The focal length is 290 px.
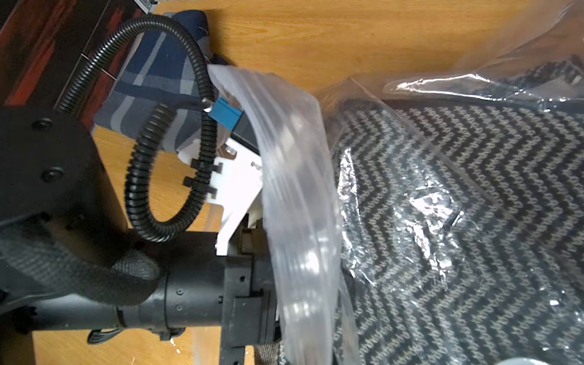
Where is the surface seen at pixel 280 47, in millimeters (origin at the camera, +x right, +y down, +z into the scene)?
(-17, -204, 485)

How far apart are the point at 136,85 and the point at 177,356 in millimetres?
442

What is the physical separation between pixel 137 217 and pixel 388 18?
1.396 feet

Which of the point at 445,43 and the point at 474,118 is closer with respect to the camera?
the point at 474,118

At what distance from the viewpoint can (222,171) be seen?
0.559 feet

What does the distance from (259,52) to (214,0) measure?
0.182 meters

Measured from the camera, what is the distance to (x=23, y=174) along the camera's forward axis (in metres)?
0.115

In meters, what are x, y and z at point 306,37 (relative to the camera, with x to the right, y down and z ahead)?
(0.025, -0.214, 0.472)

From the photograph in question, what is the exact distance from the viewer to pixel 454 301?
17.4 cm

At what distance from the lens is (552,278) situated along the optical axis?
0.160 meters

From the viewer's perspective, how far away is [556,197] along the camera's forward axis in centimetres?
17.4

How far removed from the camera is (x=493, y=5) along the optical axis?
0.375 metres

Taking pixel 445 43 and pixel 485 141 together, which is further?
pixel 445 43

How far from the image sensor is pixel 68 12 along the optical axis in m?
0.595

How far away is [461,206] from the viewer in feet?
0.623

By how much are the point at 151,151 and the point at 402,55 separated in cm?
36.8

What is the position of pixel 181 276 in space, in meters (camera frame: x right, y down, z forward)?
(-0.063, 0.051, 0.171)

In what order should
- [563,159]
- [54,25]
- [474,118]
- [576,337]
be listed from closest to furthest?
1. [576,337]
2. [563,159]
3. [474,118]
4. [54,25]

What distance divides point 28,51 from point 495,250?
75.5 cm

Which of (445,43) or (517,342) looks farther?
(445,43)

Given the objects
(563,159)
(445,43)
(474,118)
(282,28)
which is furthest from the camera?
(282,28)

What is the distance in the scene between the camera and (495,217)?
181mm
